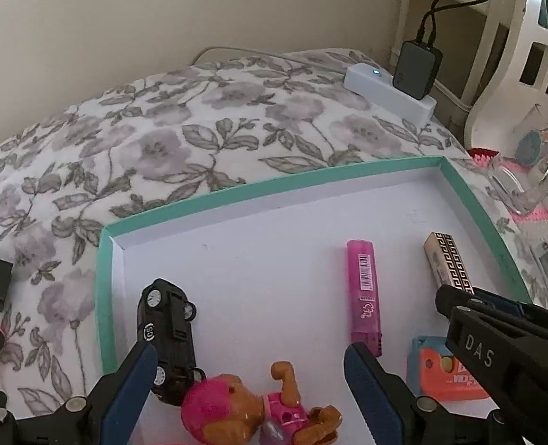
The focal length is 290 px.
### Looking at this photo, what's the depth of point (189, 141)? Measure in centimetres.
28.0 centimetres

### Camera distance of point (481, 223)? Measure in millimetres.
204 millimetres

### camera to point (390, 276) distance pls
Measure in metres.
0.195 metres

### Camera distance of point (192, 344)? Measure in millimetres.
162 millimetres

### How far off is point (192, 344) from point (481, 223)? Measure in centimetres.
24.5 centimetres

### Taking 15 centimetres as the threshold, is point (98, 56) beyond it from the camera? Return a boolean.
true

